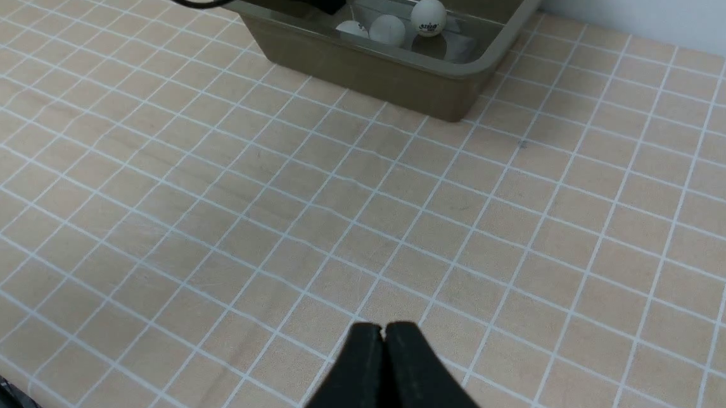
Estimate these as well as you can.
Question: Need depth of point x=6, y=62 from the camera.
Answer: About 69.3 cm

Question: What's the camera's distance to point x=28, y=289?
Answer: About 48.9 cm

Question: Depth of point x=688, y=334 from the viewer?
Answer: About 41.6 cm

